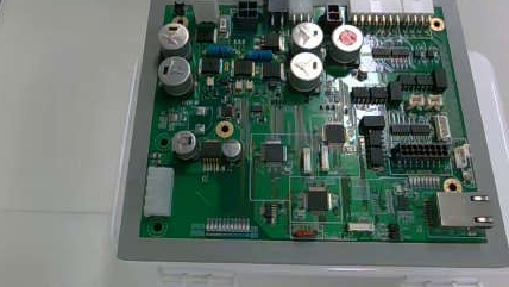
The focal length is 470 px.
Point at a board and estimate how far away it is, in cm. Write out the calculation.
Location: (288, 170)
Endpoints: (152, 122), (464, 126)
Span in pixels = √((464 - 152)² + (126 - 122)²) = 312 px
True span ≈ 17.0 cm
Distance from the camera = focal length × true span / span in pixels = 470 × 17.0 / 312 = 25.6 cm
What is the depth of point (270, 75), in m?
0.267
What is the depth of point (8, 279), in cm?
36.9
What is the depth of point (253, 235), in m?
0.232
